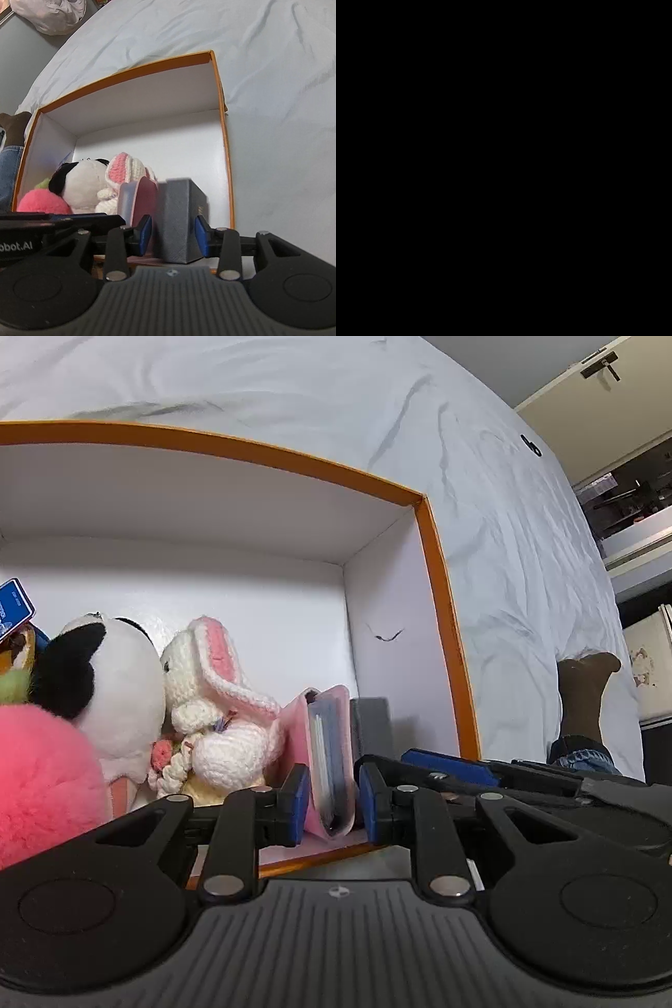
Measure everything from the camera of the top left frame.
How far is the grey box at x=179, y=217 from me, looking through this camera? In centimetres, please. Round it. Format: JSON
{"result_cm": 14}

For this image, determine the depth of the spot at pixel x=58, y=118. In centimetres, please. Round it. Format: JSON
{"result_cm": 29}

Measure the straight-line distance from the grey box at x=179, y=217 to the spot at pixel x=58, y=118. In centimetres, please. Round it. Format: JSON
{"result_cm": 28}

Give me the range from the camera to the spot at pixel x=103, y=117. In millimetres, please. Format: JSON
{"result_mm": 293}

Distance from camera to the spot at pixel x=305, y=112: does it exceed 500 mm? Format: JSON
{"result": false}

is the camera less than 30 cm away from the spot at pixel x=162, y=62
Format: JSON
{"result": true}

